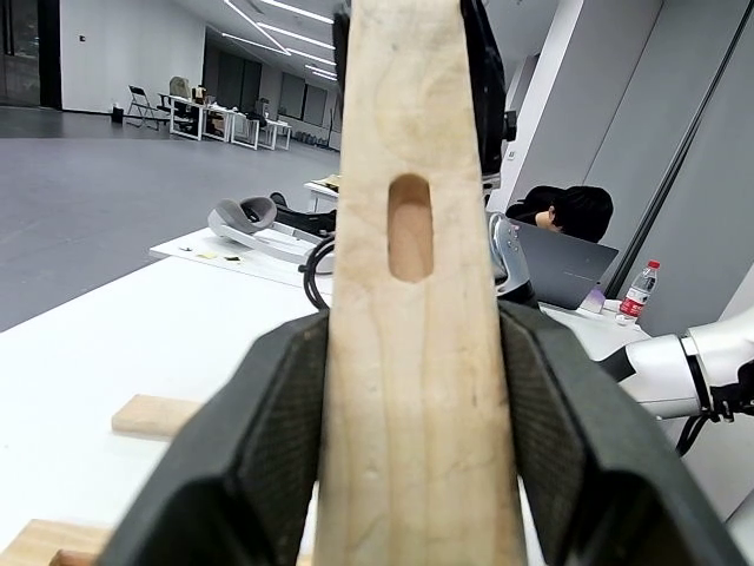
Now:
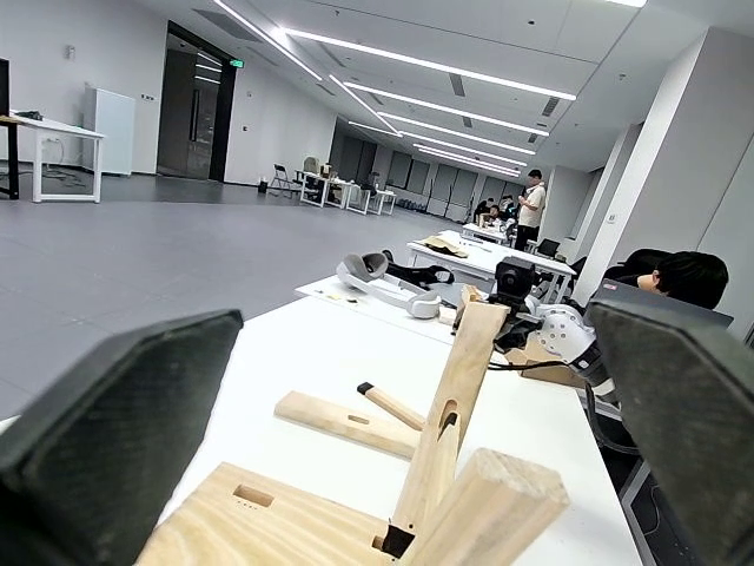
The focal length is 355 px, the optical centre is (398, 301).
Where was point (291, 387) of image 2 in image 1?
[138, 388]
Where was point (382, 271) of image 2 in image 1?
[270, 220]
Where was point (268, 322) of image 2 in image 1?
[105, 297]
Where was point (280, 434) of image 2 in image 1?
[119, 460]
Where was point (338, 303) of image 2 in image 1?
[212, 263]
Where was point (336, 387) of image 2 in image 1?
[208, 375]
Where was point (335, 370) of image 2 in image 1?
[207, 353]
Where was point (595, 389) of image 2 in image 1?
hidden
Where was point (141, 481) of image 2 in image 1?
on the gripper
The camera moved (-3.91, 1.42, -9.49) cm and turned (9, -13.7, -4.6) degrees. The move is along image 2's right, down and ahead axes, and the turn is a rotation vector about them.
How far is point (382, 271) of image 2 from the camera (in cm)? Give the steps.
Match in image 1: (270, 220)
Lens distortion: small
Without the rotation = (270, 220) rotated by (-9, 13.7, 4.6) degrees = (366, 274)
Parallax in x = 366 − 382 = -16 px
Pixels from centre = 366 − 398 = -32 px
Depth = (focal length × move right − pixels from centre × move ahead) / parallax = (355 × (-3.91) − (-32) × (-9.49)) / (-16) = (-1388.05 − 303.68) / (-16) = -1691.73 / (-16) = 105.7 cm
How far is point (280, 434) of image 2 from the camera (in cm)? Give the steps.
Match in image 1: (119, 460)
Lens distortion: small
Without the rotation = (119, 460) rotated by (-9, 13.7, 4.6) degrees = (210, 484)
Parallax in x = 210 − 280 = -70 px
Pixels from centre = 210 − 398 = -188 px
Depth = (focal length × move right − pixels from centre × move ahead) / parallax = (355 × (-3.91) − (-188) × (-9.49)) / (-70) = (-1388.05 − 1784.12) / (-70) = -3172.17 / (-70) = 45.3 cm
